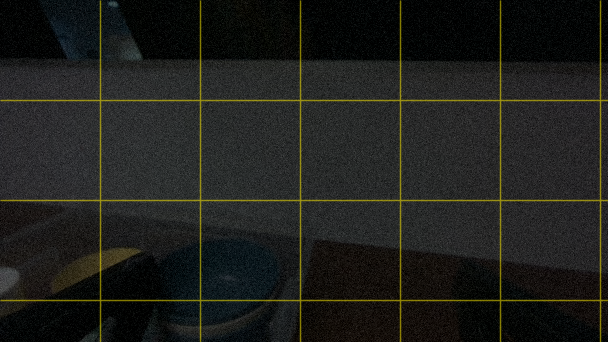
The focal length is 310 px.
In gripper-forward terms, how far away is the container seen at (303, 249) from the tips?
It's 25.3cm.
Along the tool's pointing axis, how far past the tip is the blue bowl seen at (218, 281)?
It's 27.0cm.
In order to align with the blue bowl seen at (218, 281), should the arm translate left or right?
For the blue bowl seen at (218, 281), it's left.
